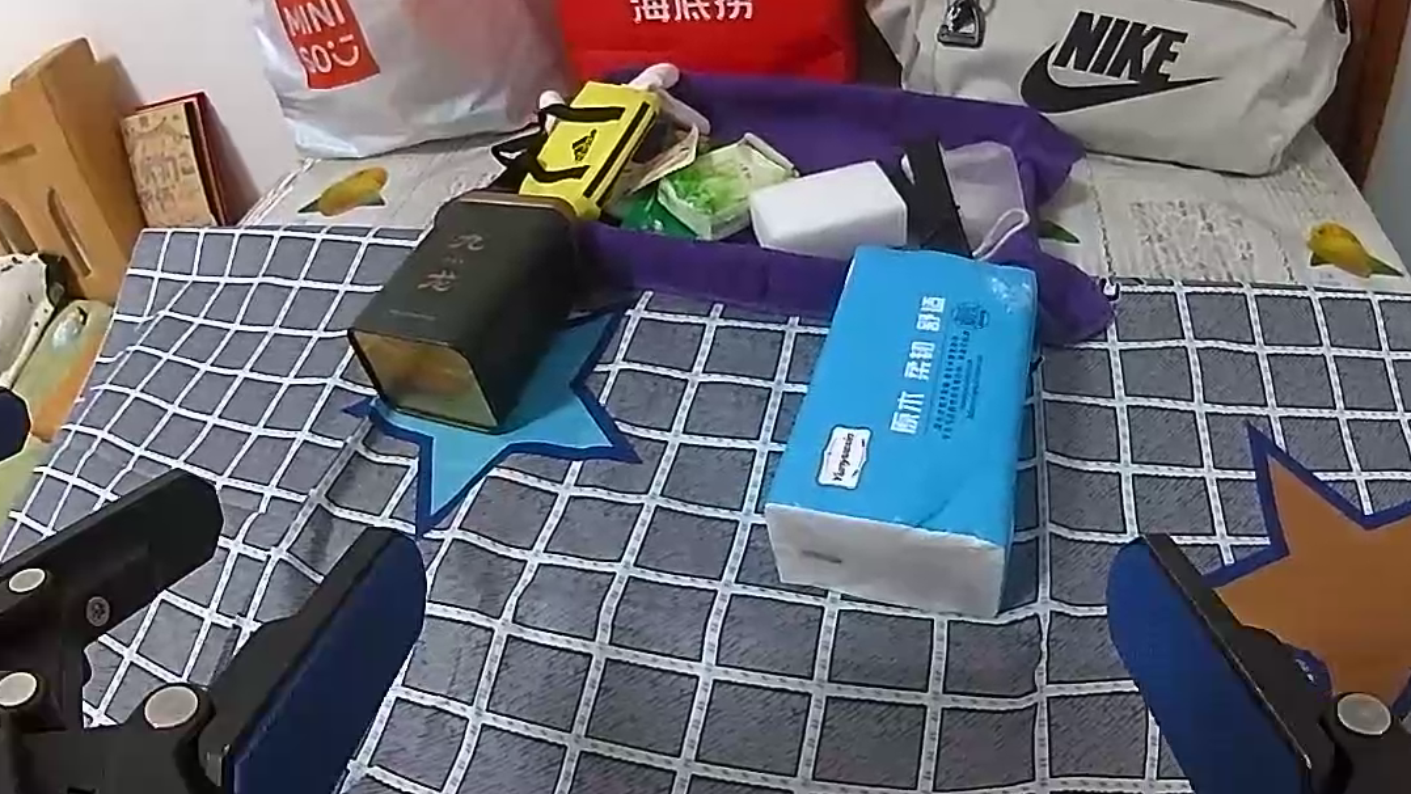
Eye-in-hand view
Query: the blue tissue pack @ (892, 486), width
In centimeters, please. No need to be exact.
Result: 9 cm.
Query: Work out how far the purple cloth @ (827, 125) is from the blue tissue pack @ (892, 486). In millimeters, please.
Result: 357 mm.
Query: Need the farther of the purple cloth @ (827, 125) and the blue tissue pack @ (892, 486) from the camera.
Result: The purple cloth.
